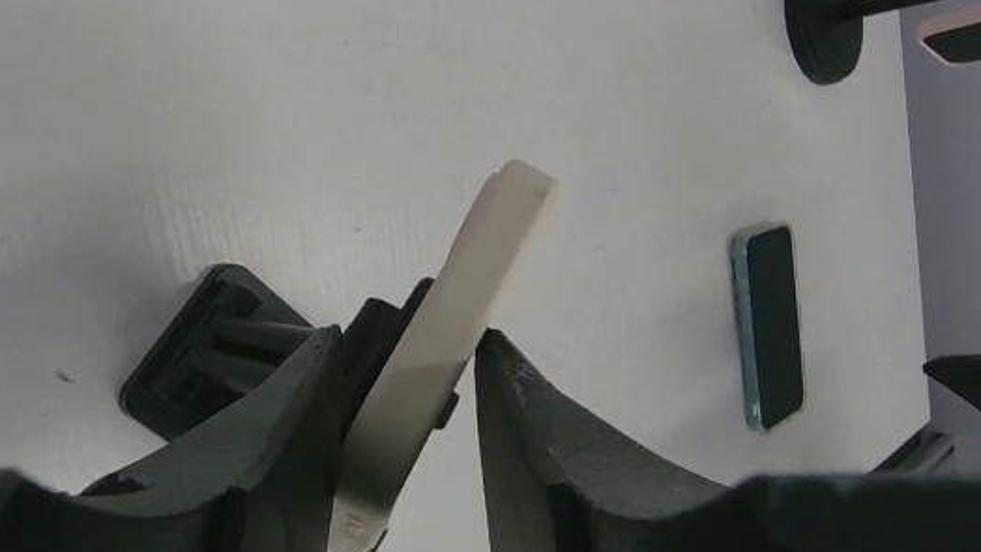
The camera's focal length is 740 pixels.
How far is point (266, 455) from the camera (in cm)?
8.4
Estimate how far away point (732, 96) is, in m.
0.528
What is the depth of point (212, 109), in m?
0.289
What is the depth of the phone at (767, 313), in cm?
55.5
